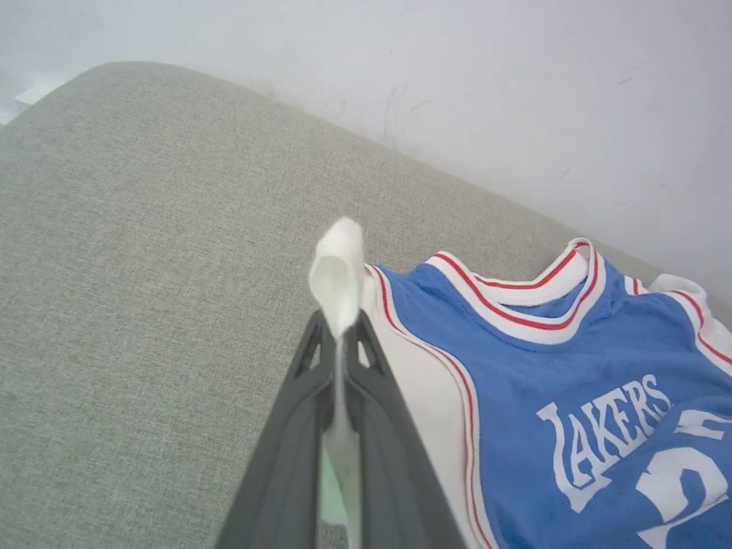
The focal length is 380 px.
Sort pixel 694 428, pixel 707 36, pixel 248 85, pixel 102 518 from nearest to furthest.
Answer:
pixel 102 518 → pixel 694 428 → pixel 707 36 → pixel 248 85

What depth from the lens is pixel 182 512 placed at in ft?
0.527

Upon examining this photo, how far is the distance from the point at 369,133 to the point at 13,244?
0.432m

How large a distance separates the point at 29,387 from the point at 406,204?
28.1 centimetres

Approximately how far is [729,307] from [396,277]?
1.614 feet

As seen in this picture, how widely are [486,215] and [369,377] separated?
336 mm

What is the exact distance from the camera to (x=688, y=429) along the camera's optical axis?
23.6cm

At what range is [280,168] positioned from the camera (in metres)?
0.309

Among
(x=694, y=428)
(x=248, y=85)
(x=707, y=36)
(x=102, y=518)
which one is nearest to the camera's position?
(x=102, y=518)

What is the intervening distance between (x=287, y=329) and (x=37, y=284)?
0.444ft

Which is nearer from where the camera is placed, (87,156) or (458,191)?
(87,156)

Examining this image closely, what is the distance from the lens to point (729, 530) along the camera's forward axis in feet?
0.679

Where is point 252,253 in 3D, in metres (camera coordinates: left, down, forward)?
(0.075, -0.013, 0.245)

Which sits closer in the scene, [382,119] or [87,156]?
[87,156]

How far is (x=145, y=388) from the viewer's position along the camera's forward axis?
0.591 ft

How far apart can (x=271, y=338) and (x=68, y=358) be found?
99 millimetres

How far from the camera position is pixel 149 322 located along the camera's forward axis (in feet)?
0.649

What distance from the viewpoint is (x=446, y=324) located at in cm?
24.7

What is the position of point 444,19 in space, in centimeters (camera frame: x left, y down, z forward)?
(-8.7, -28.4, 41.2)

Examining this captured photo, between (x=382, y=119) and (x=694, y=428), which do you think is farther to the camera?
(x=382, y=119)

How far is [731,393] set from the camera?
1.013 feet

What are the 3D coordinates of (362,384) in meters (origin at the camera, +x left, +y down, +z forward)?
(0.001, 0.022, 0.076)

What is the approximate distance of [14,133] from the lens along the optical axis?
0.260 meters
